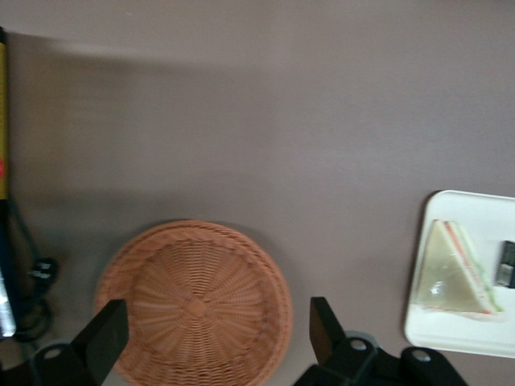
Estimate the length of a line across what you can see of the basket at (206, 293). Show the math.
True size ≈ 28.7 cm
Edge pixels: (96, 303), (290, 303)
Apparent size = 290 − 96 = 194 px
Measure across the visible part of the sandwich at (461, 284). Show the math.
True size ≈ 12.5 cm
Edge pixels: (457, 311), (469, 238)
Apparent size = √((469 − 457)² + (311 − 238)²) = 74 px
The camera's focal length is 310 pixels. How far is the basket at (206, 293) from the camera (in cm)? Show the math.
Depth = focal length × true size / apparent size = 310 × 28.7 / 194 = 45.9 cm
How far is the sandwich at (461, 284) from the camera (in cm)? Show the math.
Depth = focal length × true size / apparent size = 310 × 12.5 / 74 = 52.4 cm
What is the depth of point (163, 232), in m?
0.45
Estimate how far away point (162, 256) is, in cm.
49.7
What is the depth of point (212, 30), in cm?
48.1
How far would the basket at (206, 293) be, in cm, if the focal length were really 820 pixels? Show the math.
Depth = focal length × true size / apparent size = 820 × 28.7 / 194 = 121.3 cm
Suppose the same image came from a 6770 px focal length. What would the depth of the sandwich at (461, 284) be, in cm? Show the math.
Depth = focal length × true size / apparent size = 6770 × 12.5 / 74 = 1143.6 cm
